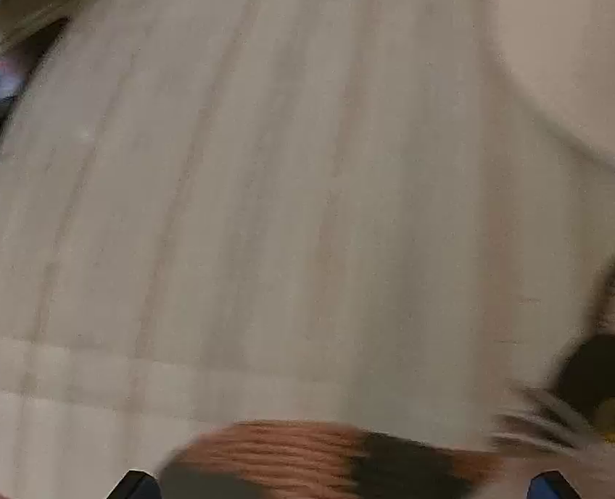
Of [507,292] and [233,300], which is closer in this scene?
[507,292]

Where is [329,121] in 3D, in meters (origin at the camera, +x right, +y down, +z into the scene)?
(0.010, -0.062, 0.207)

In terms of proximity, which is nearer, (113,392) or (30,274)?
(113,392)

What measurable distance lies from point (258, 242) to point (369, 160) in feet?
0.20

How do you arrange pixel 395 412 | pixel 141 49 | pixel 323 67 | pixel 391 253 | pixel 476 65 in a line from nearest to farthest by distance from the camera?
pixel 395 412 → pixel 391 253 → pixel 476 65 → pixel 323 67 → pixel 141 49

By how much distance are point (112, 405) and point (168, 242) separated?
8.1 cm

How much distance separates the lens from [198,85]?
248 millimetres

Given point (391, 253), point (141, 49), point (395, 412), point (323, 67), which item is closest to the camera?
point (395, 412)

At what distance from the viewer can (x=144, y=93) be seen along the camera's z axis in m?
0.26

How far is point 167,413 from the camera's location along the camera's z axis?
0.17 meters

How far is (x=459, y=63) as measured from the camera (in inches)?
7.93

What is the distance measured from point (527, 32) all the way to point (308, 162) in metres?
0.12

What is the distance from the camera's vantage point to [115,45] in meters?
0.31

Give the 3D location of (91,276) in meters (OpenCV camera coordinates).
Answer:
(-0.114, 0.009, 0.217)

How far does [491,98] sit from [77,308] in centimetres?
22.9

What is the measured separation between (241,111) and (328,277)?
0.11 metres

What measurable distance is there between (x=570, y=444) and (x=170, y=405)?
0.16 metres

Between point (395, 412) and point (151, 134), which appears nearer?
point (395, 412)

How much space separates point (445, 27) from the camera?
0.703ft

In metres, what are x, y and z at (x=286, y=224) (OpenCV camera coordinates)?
(-0.009, -0.011, 0.191)

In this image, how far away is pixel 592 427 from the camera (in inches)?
4.84

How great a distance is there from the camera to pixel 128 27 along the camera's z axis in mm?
315

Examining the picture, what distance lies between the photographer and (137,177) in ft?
0.76
